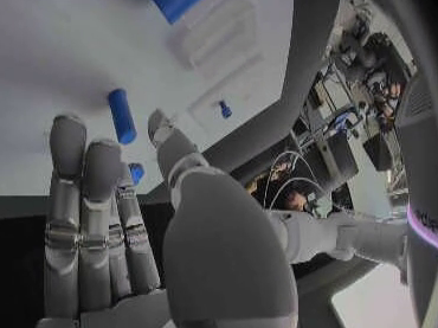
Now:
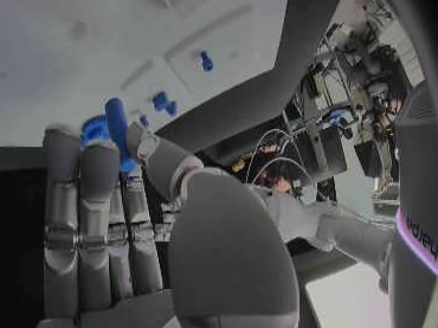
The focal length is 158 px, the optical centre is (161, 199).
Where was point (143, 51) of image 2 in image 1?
[171, 107]
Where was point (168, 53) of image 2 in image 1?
[191, 106]
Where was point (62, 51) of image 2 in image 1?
[100, 112]
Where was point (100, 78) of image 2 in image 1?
hidden
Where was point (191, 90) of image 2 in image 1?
[209, 133]
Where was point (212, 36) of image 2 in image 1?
[229, 86]
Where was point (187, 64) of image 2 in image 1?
[207, 113]
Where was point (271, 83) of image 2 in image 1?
[279, 111]
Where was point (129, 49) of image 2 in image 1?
[159, 107]
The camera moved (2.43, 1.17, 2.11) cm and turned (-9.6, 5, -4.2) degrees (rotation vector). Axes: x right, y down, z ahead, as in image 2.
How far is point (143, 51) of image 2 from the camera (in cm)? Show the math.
In image 1: (171, 107)
Lens distortion: too large to triangulate
Estimated depth ≈ 14.8 cm
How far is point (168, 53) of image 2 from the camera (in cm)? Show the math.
In image 1: (191, 106)
Lens distortion: too large to triangulate
Estimated depth ≈ 16.1 cm
